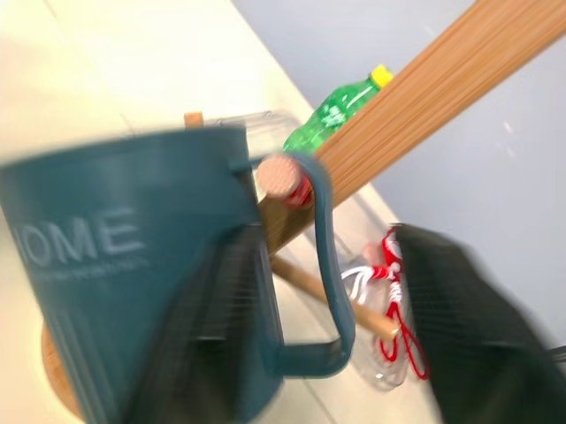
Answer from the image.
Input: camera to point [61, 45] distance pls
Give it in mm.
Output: 338 mm
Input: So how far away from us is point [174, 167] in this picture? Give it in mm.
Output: 97 mm
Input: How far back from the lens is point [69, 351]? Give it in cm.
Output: 10.6 cm
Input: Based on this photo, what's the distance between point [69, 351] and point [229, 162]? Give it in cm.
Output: 7.6 cm
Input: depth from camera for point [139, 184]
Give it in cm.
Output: 9.2 cm
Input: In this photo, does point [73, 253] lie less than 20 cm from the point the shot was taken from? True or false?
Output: true
